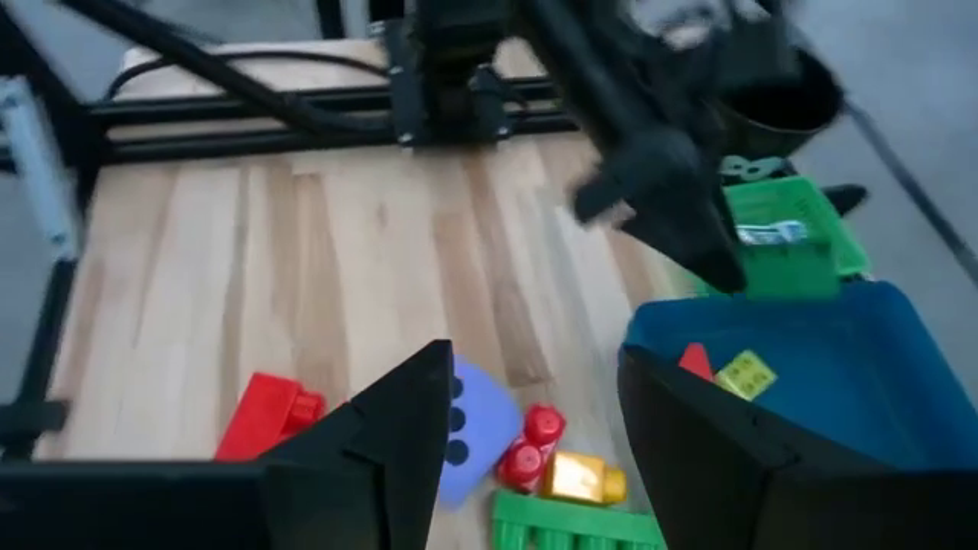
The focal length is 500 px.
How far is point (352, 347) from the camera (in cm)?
43.0
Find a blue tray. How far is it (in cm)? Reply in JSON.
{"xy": [867, 388], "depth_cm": 45.5}
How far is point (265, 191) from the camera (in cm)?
50.0
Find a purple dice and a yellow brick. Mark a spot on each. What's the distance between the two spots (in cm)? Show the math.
Purple dice: pixel (483, 414), depth ~ 33.5 cm
Yellow brick: pixel (744, 376), depth ~ 42.6 cm
Offset across the image ~ 22.5 cm
Depth offset = 42.6 - 33.5 = 9.1 cm
Distance = sqrt(offset across the image**2 + depth offset**2) = sqrt(22.5**2 + 9.1**2) = 24.3 cm
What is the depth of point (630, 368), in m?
0.097
